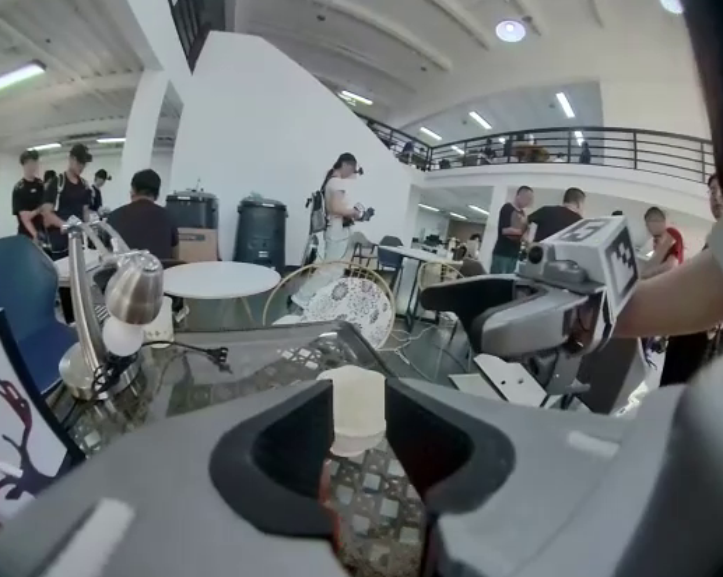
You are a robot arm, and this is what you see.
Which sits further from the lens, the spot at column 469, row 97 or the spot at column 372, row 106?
spot at column 372, row 106

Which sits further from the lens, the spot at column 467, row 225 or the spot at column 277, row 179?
spot at column 467, row 225

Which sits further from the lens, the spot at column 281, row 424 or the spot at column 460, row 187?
spot at column 460, row 187

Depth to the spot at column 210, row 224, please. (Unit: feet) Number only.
6.5

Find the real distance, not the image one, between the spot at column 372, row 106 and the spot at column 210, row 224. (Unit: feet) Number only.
19.3

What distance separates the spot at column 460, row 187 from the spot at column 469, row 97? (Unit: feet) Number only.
7.2

